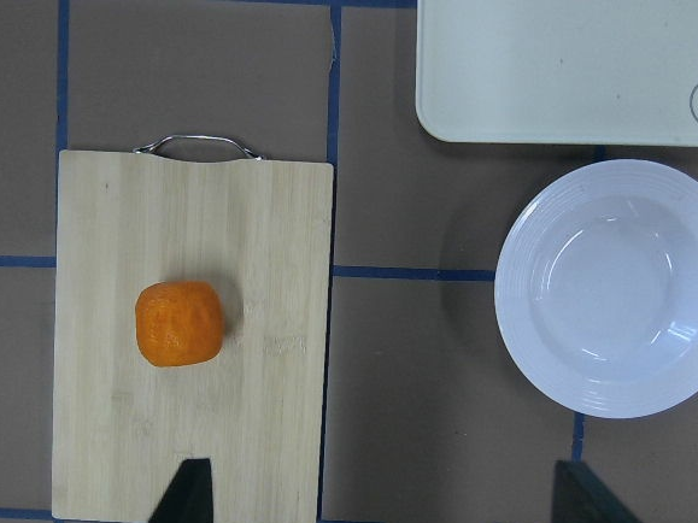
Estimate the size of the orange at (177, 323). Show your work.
Actual size ≈ 7.0 cm
Opposite edges: (137, 325), (223, 321)
Apparent size = sqrt((223 - 137)^2 + (325 - 321)^2) = 86 px
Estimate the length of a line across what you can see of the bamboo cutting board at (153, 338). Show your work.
Actual size ≈ 24.6 cm
Opposite edges: (56, 334), (324, 346)
Apparent size = sqrt((324 - 56)^2 + (346 - 334)^2) = 268 px
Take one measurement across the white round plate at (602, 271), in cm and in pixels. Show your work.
Actual size ≈ 22.2 cm
Opposite edges: (601, 163), (601, 416)
Apparent size = 416 - 163 = 253 px
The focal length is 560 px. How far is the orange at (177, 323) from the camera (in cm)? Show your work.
Distance = focal length * actual size / apparent size = 560 * 7.0 / 86 = 45.6 cm
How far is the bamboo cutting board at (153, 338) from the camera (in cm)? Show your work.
Distance = focal length * actual size / apparent size = 560 * 24.6 / 268 = 51.4 cm
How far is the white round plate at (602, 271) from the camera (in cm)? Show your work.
Distance = focal length * actual size / apparent size = 560 * 22.2 / 253 = 49.1 cm
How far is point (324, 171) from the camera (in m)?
0.501
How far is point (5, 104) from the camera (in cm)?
50.0
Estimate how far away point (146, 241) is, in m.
0.505
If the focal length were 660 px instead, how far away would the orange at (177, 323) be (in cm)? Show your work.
Distance = focal length * actual size / apparent size = 660 * 7.0 / 86 = 53.7 cm
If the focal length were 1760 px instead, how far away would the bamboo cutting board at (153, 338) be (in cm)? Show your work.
Distance = focal length * actual size / apparent size = 1760 * 24.6 / 268 = 161.6 cm
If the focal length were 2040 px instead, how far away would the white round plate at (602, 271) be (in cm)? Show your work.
Distance = focal length * actual size / apparent size = 2040 * 22.2 / 253 = 179.0 cm
